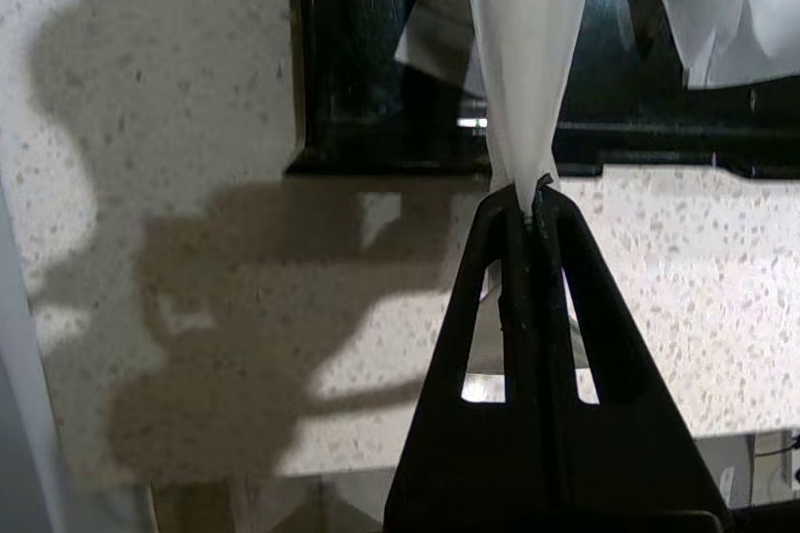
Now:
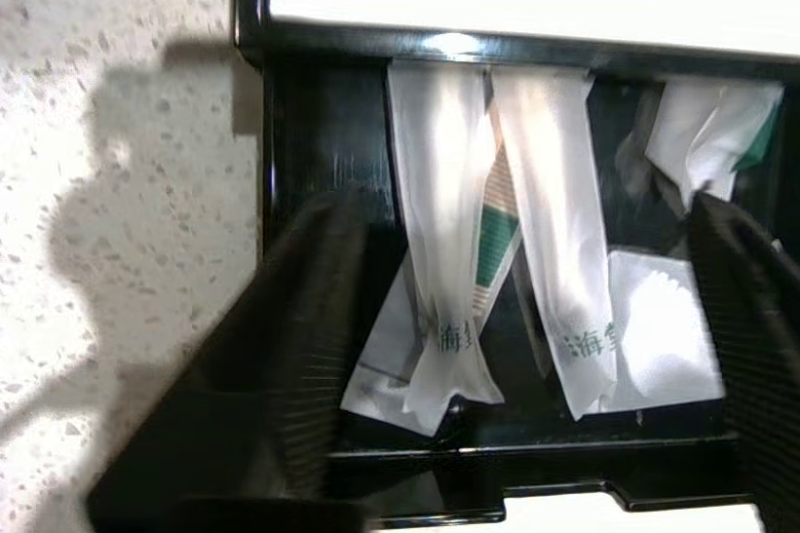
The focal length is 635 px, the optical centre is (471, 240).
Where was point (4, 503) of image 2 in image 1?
[9, 166]
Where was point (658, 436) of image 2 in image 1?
[771, 126]
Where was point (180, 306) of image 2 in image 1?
out of view
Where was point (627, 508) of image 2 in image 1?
[746, 177]
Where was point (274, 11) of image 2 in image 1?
out of view
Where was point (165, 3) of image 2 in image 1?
out of view
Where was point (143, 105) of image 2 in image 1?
out of view
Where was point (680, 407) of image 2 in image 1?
out of view
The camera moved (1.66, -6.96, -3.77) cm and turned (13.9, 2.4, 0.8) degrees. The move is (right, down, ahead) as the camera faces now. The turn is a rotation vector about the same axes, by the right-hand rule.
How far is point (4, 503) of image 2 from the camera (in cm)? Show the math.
Same point in image 1: (9, 166)
Lens distortion: small
With the camera's turn undone = (9, 166) rotated by (-13.9, -2.4, -0.8) degrees = (-34, 328)
Disparity in y = 328 - 503 = -175 px
Pixels from centre = 328 - 240 = 88 px
Depth = (focal length * move down - pixels from centre * move ahead) / disparity = (635 * (-6.96) - 88 * (-3.77)) / (-175) = (-4419.6 - (-331.76)) / (-175) = -4087.84 / (-175) = 23.4 cm
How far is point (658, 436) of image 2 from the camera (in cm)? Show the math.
Same point in image 1: (771, 126)
Lens distortion: small
With the camera's turn undone = (771, 126) rotated by (-13.9, -2.4, -0.8) degrees = (735, 278)
Disparity in y = 278 - 436 = -158 px
Pixels from centre = 278 - 240 = 38 px
Depth = (focal length * move down - pixels from centre * move ahead) / disparity = (635 * (-6.96) - 38 * (-3.77)) / (-158) = (-4419.6 - (-143.26)) / (-158) = -4276.34 / (-158) = 27.1 cm
